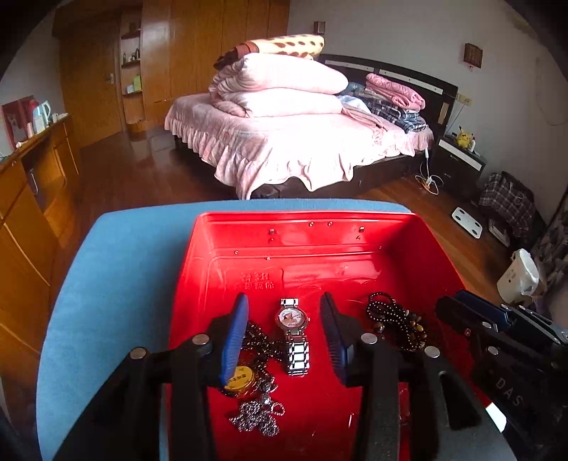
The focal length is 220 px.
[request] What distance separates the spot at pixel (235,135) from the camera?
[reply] Roughly 82.9 cm from the viewpoint.
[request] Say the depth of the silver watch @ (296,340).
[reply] The camera is 16.7 cm from the silver watch @ (296,340).
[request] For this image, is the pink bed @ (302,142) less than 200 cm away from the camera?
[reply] yes
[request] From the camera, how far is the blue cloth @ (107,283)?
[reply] Roughly 20.0 cm.
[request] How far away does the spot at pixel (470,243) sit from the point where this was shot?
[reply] About 111.7 cm from the camera.
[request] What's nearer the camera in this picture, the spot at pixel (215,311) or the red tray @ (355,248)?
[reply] Should be the spot at pixel (215,311).
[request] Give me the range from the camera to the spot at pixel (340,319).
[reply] It's roughly 9.1 cm from the lens.
